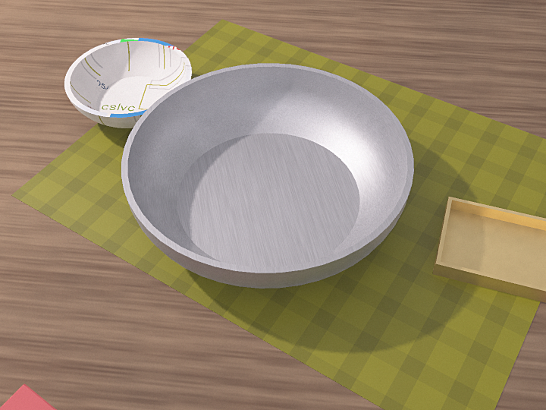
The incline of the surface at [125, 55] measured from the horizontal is 60 deg.
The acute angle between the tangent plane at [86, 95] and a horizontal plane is 49 deg.
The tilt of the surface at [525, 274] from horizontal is 0 deg.
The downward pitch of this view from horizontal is 50 deg.
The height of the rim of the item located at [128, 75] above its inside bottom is 2.6cm.
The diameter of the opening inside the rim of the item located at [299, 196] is 19.0cm.
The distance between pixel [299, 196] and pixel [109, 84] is 20.8cm.
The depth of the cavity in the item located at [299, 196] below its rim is 4.5cm.
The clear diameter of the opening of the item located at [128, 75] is 9.5cm.
